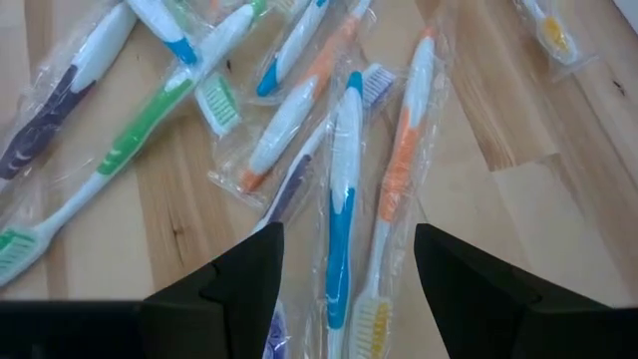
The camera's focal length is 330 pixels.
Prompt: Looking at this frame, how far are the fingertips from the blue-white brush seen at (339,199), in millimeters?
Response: 39 mm.

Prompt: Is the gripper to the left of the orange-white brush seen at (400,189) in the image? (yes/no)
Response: Yes.

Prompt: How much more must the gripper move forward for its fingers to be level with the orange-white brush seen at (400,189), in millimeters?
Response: 55 mm.

